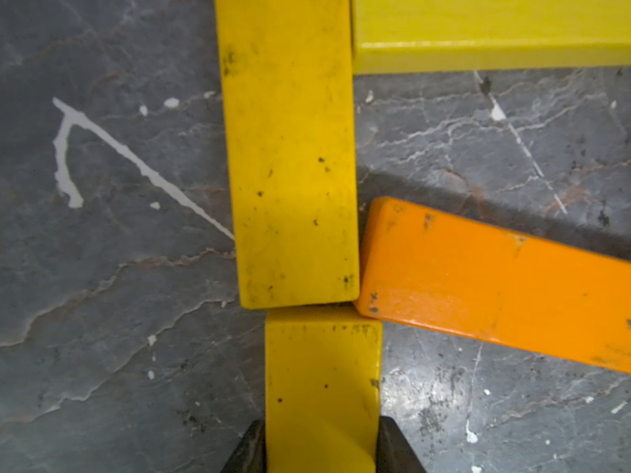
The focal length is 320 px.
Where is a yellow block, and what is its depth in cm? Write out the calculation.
Position in the image: (320, 386)
Edge pixels: (265, 432), (377, 433)
Size in the image = sqrt((377 - 265)^2 + (433 - 432)^2) = 112 px
Physical size: about 2.8 cm
Depth = focal length * physical size / size in the image = 320 * 2.8 / 112 = 8.0 cm
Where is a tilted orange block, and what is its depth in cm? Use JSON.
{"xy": [516, 288], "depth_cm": 8.1}
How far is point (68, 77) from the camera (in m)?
0.078
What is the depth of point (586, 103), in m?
0.091
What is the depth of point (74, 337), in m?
0.086
